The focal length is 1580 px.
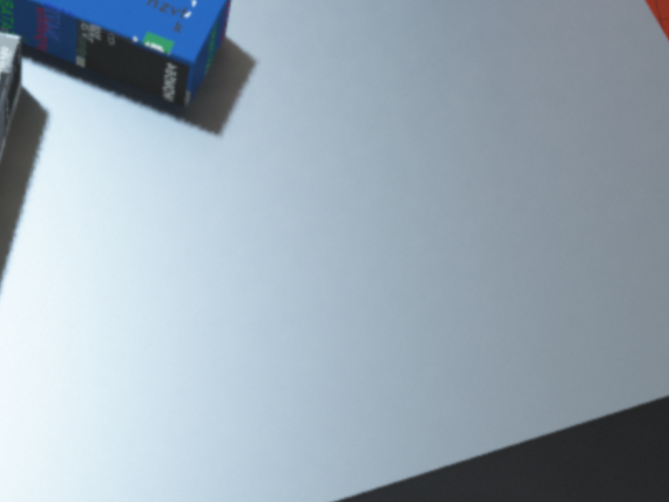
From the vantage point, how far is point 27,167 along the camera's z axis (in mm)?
726

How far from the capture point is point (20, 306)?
0.691m

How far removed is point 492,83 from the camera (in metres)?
0.790

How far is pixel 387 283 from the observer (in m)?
0.726

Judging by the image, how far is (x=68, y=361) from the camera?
682 millimetres

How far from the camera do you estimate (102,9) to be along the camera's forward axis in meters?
0.729
